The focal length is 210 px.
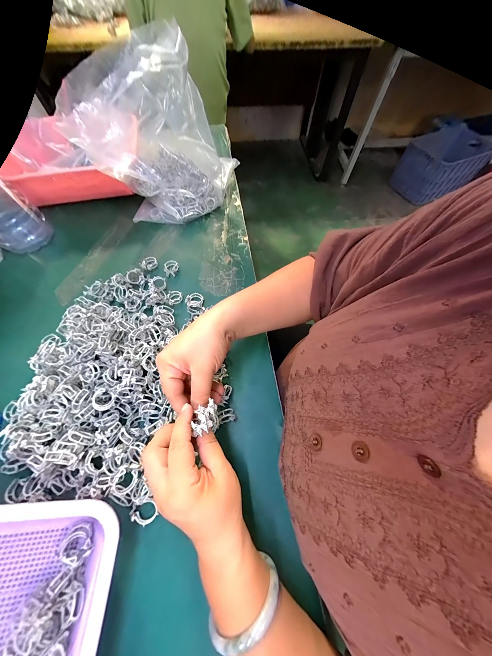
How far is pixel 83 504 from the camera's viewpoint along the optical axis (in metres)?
0.210

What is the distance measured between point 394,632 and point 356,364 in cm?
15.8

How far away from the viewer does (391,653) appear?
0.409 ft

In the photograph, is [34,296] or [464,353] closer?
[464,353]

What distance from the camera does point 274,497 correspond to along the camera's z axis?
0.867 feet

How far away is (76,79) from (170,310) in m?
0.383

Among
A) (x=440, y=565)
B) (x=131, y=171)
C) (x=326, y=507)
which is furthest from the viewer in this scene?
(x=131, y=171)

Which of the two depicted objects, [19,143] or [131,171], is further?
[19,143]

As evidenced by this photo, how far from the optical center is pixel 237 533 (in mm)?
185

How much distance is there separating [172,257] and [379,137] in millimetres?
1919

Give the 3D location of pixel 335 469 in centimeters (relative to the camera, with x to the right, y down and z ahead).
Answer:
(7.3, 11.5, 17.4)

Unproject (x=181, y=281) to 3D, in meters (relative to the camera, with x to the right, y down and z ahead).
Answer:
(-0.121, -0.087, 0.400)

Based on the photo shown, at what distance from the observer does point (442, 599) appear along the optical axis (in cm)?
11.4

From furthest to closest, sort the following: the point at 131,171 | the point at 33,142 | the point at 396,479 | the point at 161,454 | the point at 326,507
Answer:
the point at 33,142 > the point at 131,171 > the point at 161,454 > the point at 326,507 > the point at 396,479

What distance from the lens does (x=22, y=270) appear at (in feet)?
1.369

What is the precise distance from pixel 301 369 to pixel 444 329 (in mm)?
126

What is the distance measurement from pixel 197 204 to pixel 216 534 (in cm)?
50.6

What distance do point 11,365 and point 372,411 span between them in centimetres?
52.0

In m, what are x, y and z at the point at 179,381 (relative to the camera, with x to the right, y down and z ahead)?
(-0.071, 0.057, 0.228)

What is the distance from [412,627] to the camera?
0.387 ft

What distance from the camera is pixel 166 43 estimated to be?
33.4cm

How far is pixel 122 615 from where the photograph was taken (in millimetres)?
226

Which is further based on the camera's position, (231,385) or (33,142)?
(33,142)
